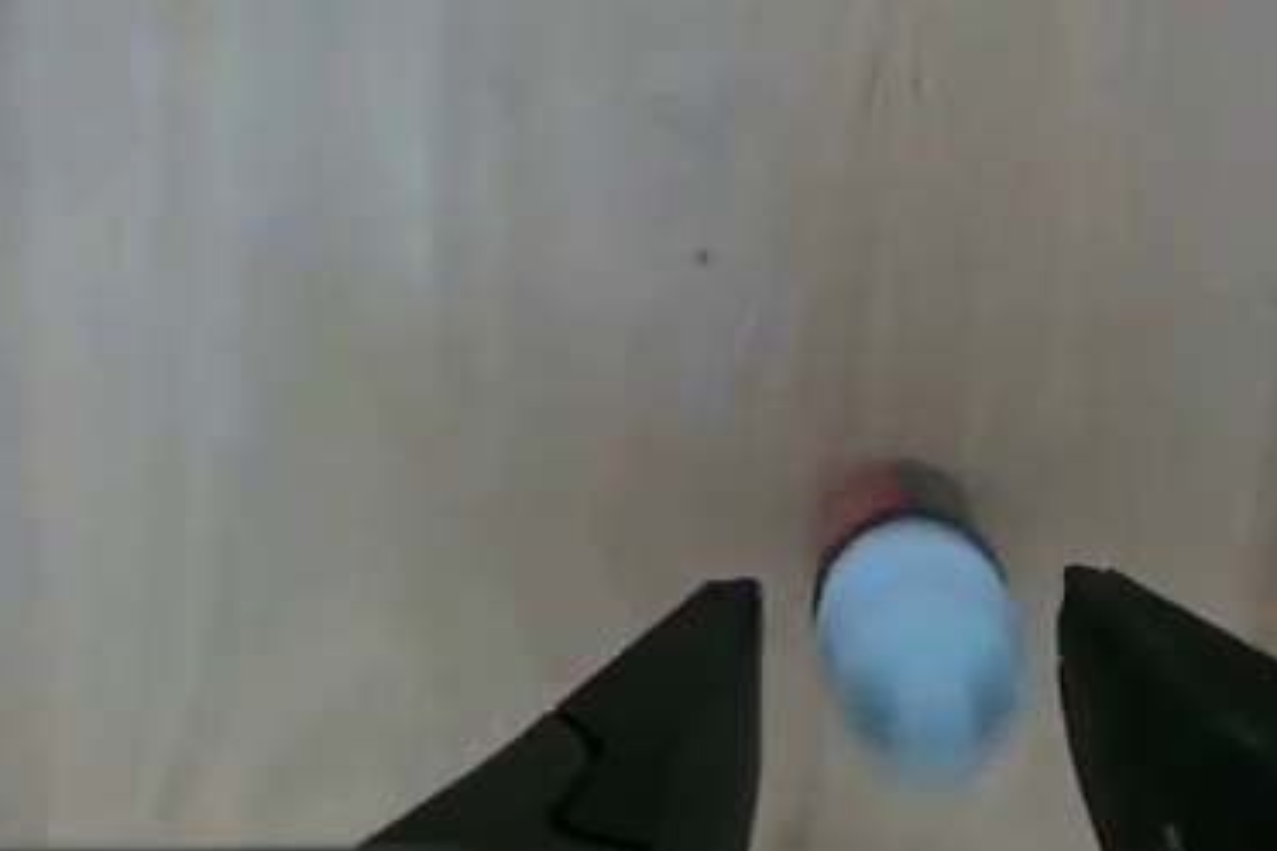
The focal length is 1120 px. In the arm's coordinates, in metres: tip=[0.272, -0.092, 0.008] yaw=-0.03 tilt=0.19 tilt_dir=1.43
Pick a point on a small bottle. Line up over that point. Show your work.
Small bottle: pixel (911, 639)
Where the gripper would land: (901, 600)
Offset right in the image ~ -0.001 m
Offset up in the image ~ 0.001 m
Image right, in the arm's axes = (cos(yaw), sin(yaw)) = (cos(-0.03), sin(-0.03)) = (1.000, -0.030)
Image up, in the arm's axes = (-sin(yaw), cos(yaw)) = (0.030, 1.000)
Move = offset right * image right + offset up * image up = -0.001 * (1.000, -0.030) + 0.001 * (0.030, 1.000) = (-0.001, 0.001) m
Target = tip + move = (0.272, -0.092) + (-0.001, 0.001) = (0.271, -0.091) m
Length of the move = sqrt((-0.001)**2 + 0.001**2) = 0.001 m
Lined up to begin with (within 0.02 m)? 0.001 < 0.02, so yes
